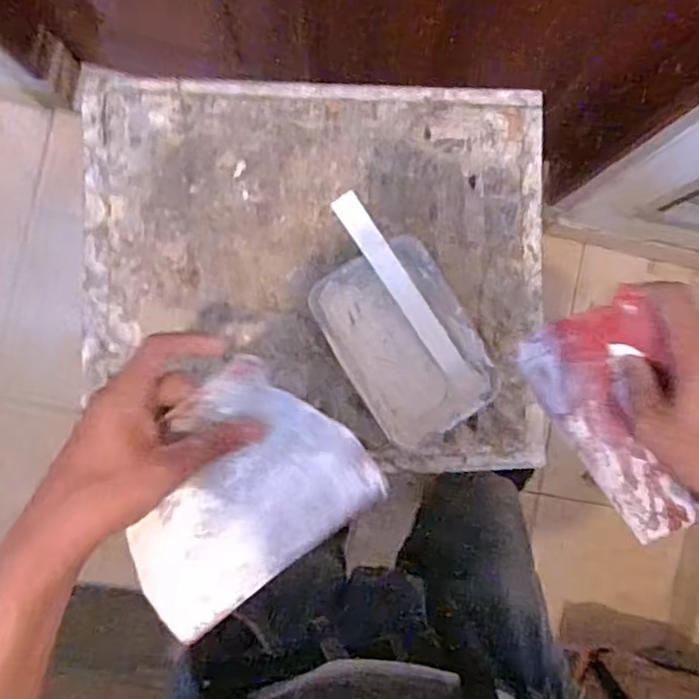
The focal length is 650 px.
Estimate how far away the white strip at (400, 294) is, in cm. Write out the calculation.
Opposite edges: (339, 196), (463, 381)
True span ≈ 20.5 cm
Span in pixels = √((463 - 339)² + (381 - 196)²) = 223 px
Distance = focal length × true span / span in pixels = 650 × 20.5 / 223 = 59.8 cm
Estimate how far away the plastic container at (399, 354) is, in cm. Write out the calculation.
Opposite edges: (353, 258), (455, 429)
True span ≈ 18.7 cm
Span in pixels = √((455 - 353)² + (429 - 258)²) = 199 px
Distance = focal length × true span / span in pixels = 650 × 18.7 / 199 = 61.1 cm
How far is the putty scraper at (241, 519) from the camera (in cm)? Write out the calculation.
Opposite edges: (144, 597), (354, 435)
True span ≈ 17.9 cm
Span in pixels = √((354 - 144)² + (597 - 435)²) = 265 px
Distance = focal length × true span / span in pixels = 650 × 17.9 / 265 = 43.9 cm
